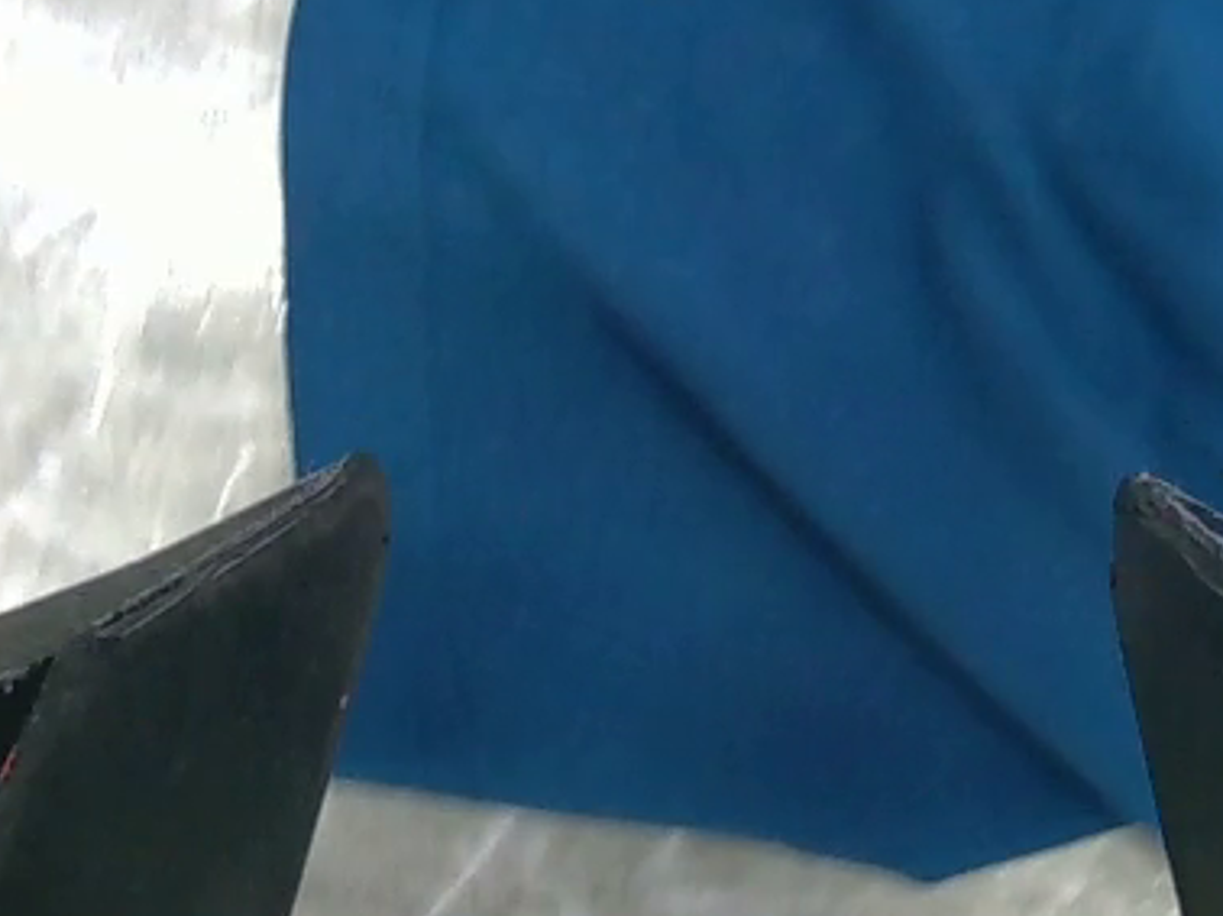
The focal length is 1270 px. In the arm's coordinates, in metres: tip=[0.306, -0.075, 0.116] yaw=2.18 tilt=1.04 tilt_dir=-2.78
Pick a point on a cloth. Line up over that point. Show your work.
Cloth: pixel (839, 150)
Spot straight below the gripper: (567, 495)
Error right in the image ≈ 0.052 m
Error up in the image ≈ 0.071 m
Image right, in the arm's axes = (cos(yaw), sin(yaw)) = (cos(2.18), sin(2.18)) = (-0.572, 0.820)
Image up, in the arm's axes = (-sin(yaw), cos(yaw)) = (-0.820, -0.572)
Move = error right · image right + error up · image up = 0.052 · (-0.572, 0.820) + 0.071 · (-0.820, -0.572) = (-0.088, 0.002) m
New position = tip + move = (0.306, -0.075) + (-0.088, 0.002) = (0.218, -0.073) m
Distance to move = √((-0.088)² + 0.002²) = 0.088 m
Lined up before moving (within 0.02 m)? 0.088 ≥ 0.02, so no
